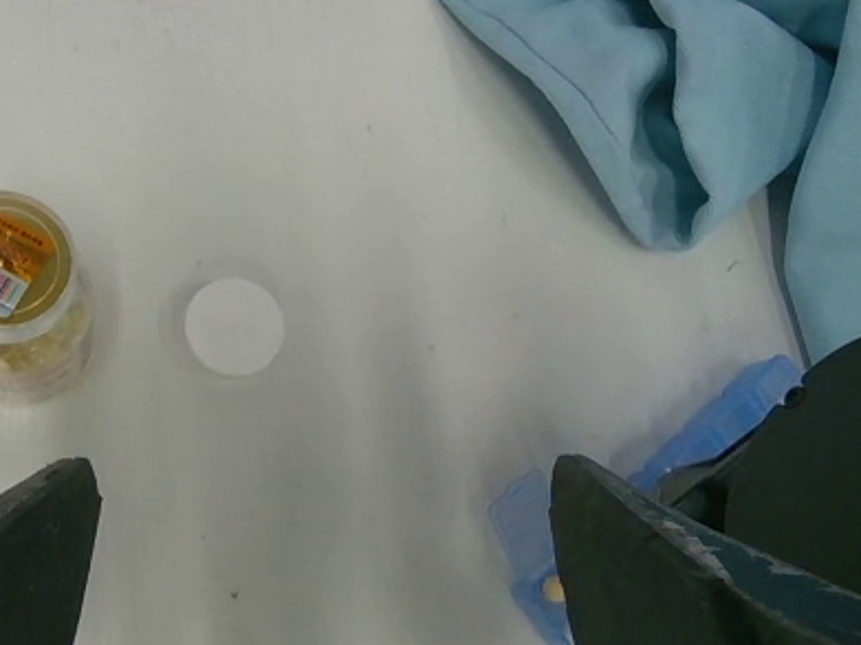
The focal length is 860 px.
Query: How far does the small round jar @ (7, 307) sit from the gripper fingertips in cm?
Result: 11.9 centimeters
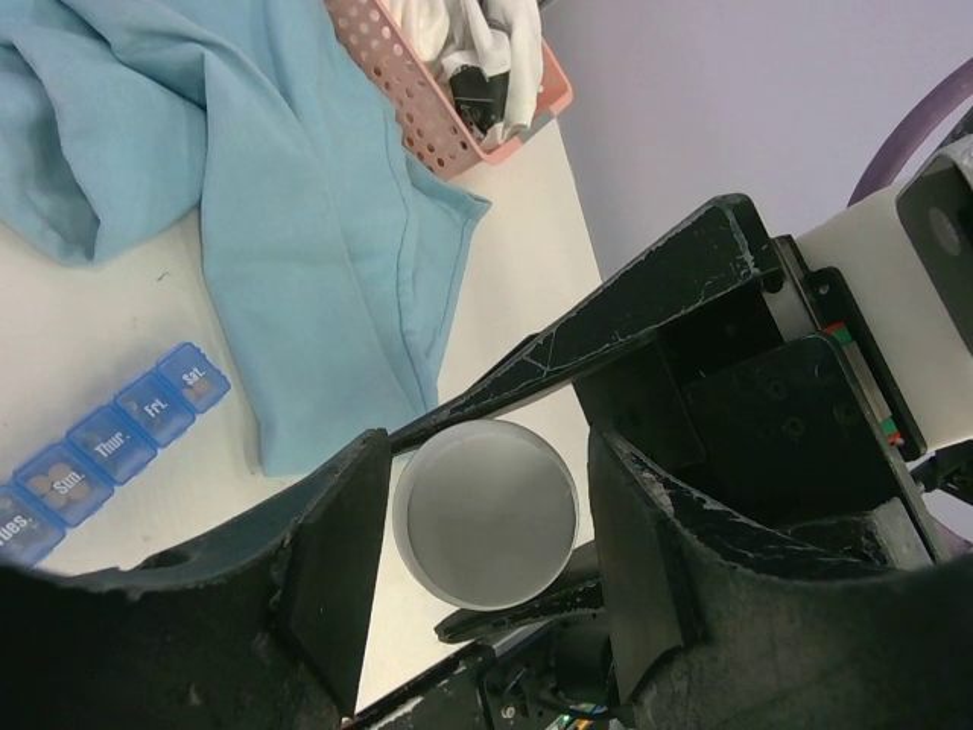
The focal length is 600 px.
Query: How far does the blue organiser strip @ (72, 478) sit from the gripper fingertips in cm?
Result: 26.1 centimeters
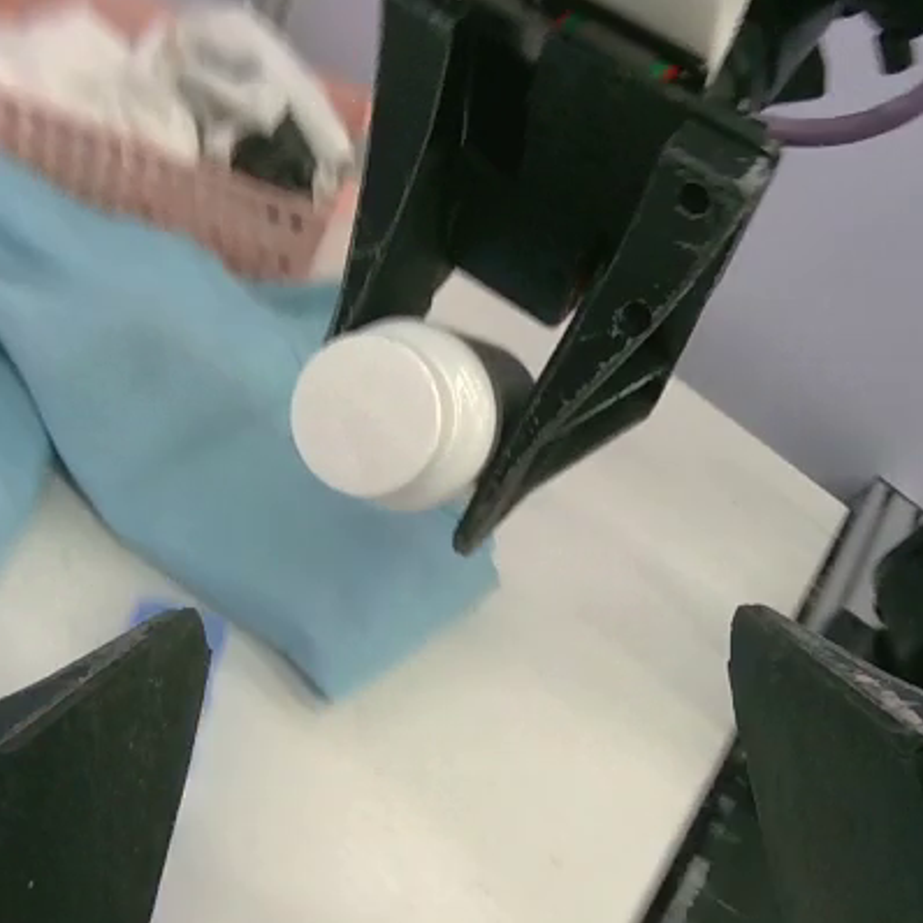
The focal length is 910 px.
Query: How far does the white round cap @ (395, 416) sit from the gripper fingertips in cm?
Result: 7.3 centimeters
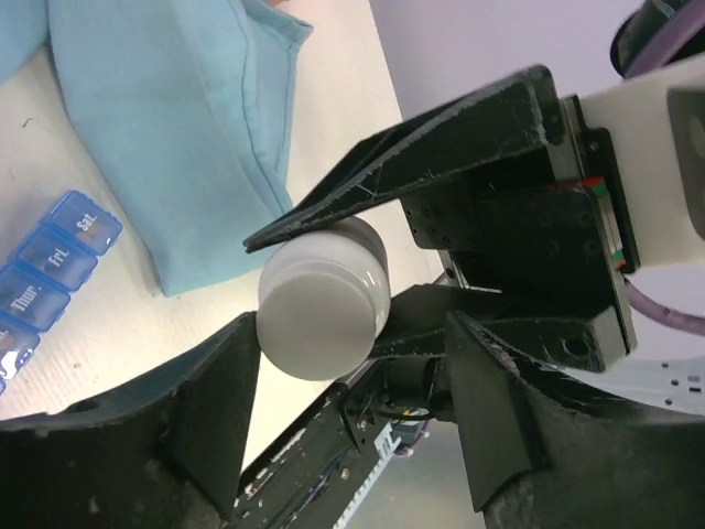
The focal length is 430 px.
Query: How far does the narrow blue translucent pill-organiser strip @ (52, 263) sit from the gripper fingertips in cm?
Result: 21.0 centimeters
